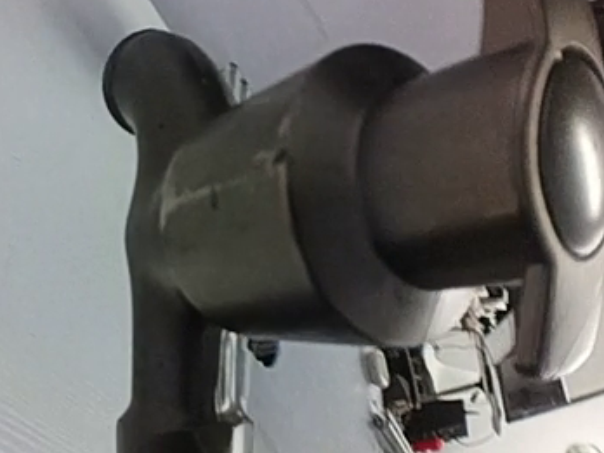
1. Depth of the spot at [134, 110] from the viewer?
9.3 cm
2. the camera and the spot at [349, 203] less than 3.5 cm apart?
no
3. Is the gap between the camera and the spot at [11, 297] smaller than 39 cm?
yes
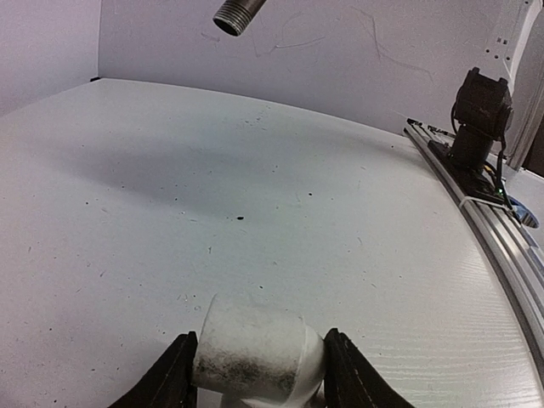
4. Depth of the spot at [109, 201] from the viewer?
21.1 cm
5. the camera and the spot at [125, 83] less than 26 cm apart?
no
6. Is the gap between the camera and the spot at [69, 30] smaller than 80 cm?
yes
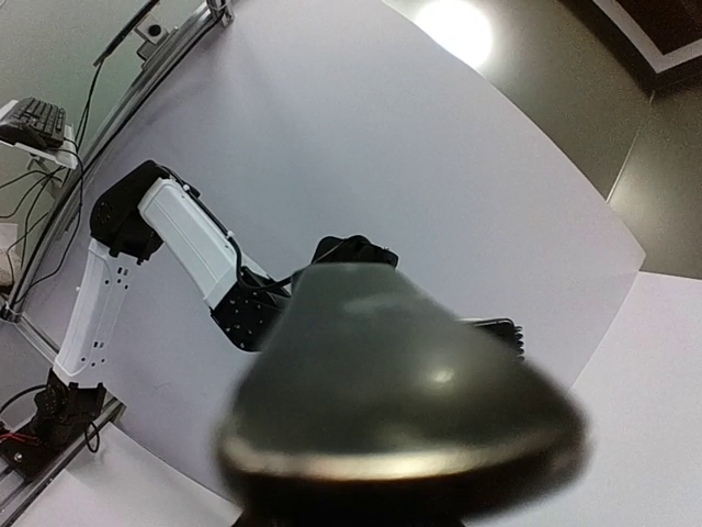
7. Depth of the spot at [416, 94] from the viewer?
63.3 cm
8. the camera and the spot at [586, 412] less than 30 cm apart?
no
9. Is the gap between the camera and the spot at [494, 278] smaller than 37 cm?
no
